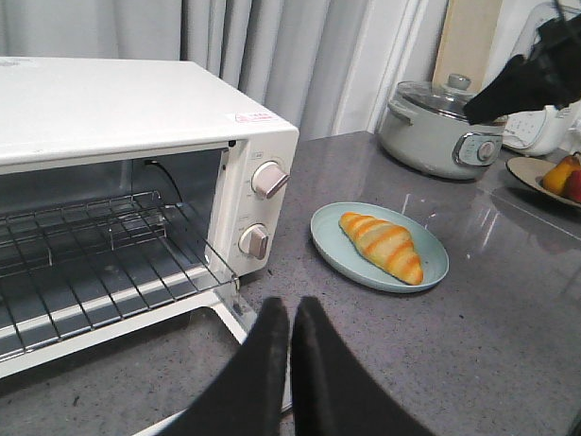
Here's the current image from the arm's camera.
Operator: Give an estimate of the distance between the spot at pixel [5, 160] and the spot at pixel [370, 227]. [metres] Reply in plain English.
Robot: Straight-line distance, the spot at pixel [5, 160] to the spot at pixel [370, 227]: 0.433 metres.
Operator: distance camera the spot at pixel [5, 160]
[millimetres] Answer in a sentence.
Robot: The spot at pixel [5, 160] sits 309 millimetres from the camera.
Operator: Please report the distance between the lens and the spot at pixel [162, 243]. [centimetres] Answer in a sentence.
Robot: The spot at pixel [162, 243] appears at a camera distance of 55.5 centimetres.
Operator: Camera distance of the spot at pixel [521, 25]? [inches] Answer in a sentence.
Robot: Relative to the camera, the spot at pixel [521, 25] sits at a depth of 44.4 inches.
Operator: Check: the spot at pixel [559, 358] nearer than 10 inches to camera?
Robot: No.
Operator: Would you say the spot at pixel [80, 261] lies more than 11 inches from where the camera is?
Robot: Yes.
